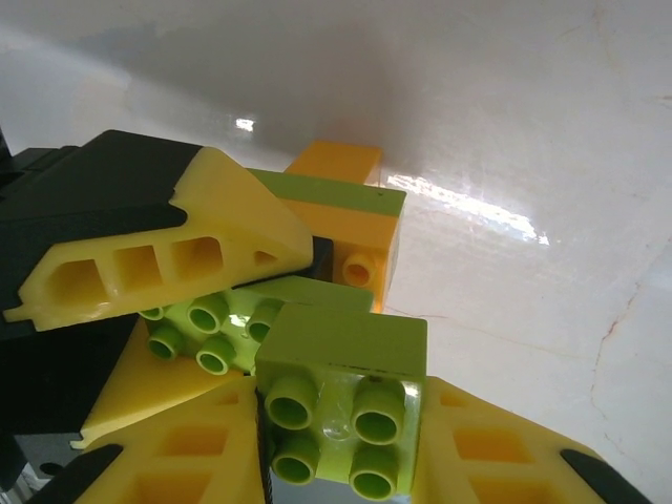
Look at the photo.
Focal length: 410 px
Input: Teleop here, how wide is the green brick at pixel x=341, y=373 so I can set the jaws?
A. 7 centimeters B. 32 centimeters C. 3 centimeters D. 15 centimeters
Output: C
